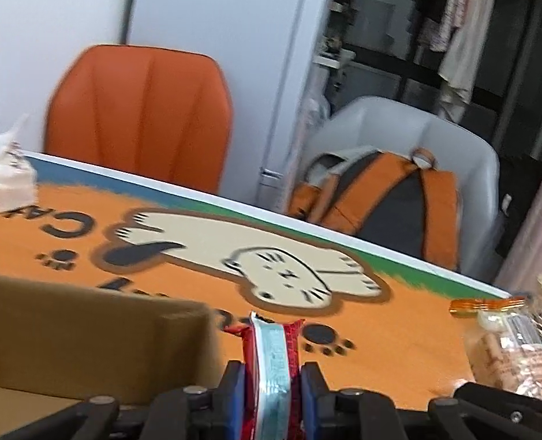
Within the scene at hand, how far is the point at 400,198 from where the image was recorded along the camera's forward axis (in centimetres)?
85.3

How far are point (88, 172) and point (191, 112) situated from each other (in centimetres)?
48.7

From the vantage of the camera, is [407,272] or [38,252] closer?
[38,252]

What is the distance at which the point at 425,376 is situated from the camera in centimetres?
37.1

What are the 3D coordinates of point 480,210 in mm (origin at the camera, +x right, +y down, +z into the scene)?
(444, -30, 842)

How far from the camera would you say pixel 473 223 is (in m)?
0.841

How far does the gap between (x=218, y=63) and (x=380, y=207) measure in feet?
1.970

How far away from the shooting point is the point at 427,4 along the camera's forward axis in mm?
2302

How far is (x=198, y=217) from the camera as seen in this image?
1.841ft

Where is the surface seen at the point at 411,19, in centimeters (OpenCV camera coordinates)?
(103.7, -153.6, 288.4)

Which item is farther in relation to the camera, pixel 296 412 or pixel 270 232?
pixel 270 232

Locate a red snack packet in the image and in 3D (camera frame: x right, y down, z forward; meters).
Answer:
[272, 384], at (0.000, 0.052, 0.129)

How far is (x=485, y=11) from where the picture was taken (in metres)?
2.088

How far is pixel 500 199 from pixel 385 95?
1.666 meters

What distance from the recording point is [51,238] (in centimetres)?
44.2

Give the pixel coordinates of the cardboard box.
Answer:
(48,347)

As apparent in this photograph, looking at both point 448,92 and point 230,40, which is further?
point 448,92

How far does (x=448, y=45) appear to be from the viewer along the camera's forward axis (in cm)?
225.1

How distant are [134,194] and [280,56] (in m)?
0.677
